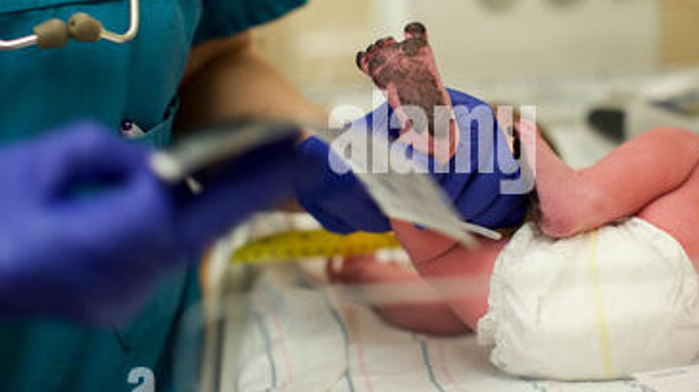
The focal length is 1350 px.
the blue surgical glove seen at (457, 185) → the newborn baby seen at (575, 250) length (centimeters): 9
